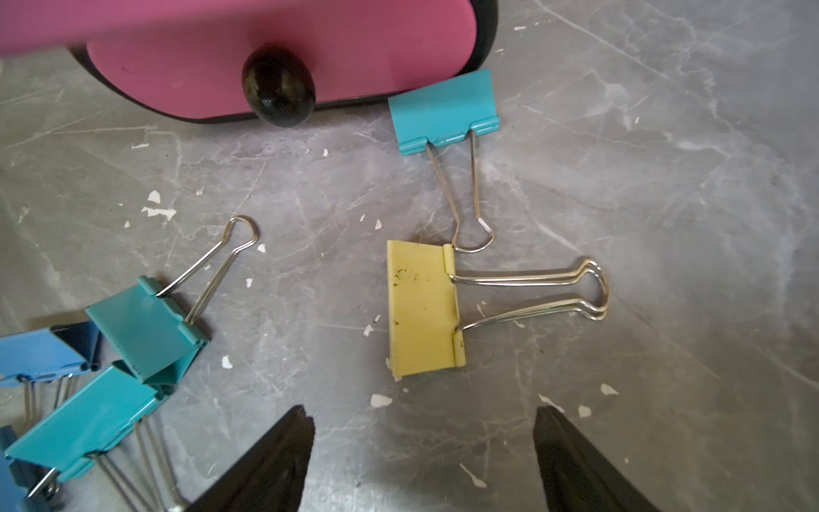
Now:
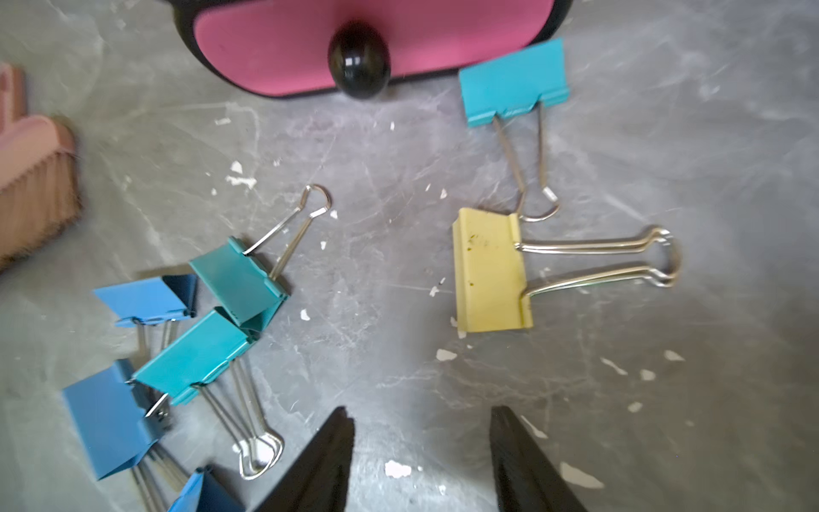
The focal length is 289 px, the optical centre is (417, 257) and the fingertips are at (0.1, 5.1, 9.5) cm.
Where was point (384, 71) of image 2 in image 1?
[306, 98]
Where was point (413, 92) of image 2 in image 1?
[347, 118]
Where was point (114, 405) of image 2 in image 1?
out of view
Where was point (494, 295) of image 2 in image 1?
[425, 333]
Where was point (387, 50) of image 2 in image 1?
[310, 76]
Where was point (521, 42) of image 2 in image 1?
[451, 71]
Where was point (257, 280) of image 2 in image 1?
[170, 325]
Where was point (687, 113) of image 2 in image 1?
[612, 143]
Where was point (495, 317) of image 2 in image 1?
[427, 357]
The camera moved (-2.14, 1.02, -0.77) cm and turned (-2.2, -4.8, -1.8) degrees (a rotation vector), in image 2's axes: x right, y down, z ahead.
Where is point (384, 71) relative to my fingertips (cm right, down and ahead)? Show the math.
Match in image 1: (306, 98)
Lens distortion: small
Without the rotation = (306, 98) rotated by (2.2, 4.8, 1.8) degrees = (336, 85)
Shift in x = 336 - 384 = -48 px
Pixels from centre = 336 - 417 = -81 px
Depth = (focal length * move right - pixels from centre * move ahead) / shift = (289 * (-2.14) - (-81) * (-0.77)) / (-48) = (-618.46 - 62.37) / (-48) = -680.83 / (-48) = 14.2 cm
Right of the camera ~ -1.7 cm
Down from the camera ~ -8.5 cm
From the fingertips = (right, down, depth) - fingertips = (-1.7, -8.5, 14.2) - (0.1, 5.1, 9.5) = (-1.8, -13.6, 4.7) cm
Between the fingers? no
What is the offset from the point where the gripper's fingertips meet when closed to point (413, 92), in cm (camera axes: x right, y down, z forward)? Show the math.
Match in image 1: (347, 118)
Lens distortion: small
Without the rotation = (347, 118) rotated by (2.2, 4.8, 1.8) degrees = (376, 105)
Shift in x = 376 - 413 = -37 px
Pixels from centre = 376 - 417 = -41 px
Depth = (focal length * move right - pixels from centre * move ahead) / shift = (289 * (-2.14) - (-41) * (-0.77)) / (-37) = (-618.46 - 31.57) / (-37) = -650.03 / (-37) = 17.6 cm
Right of the camera ~ -0.3 cm
Down from the camera ~ -9.4 cm
From the fingertips = (right, down, depth) - fingertips = (-0.3, -9.4, 17.6) - (0.1, 5.1, 9.5) = (-0.4, -14.5, 8.1) cm
Between the fingers? no
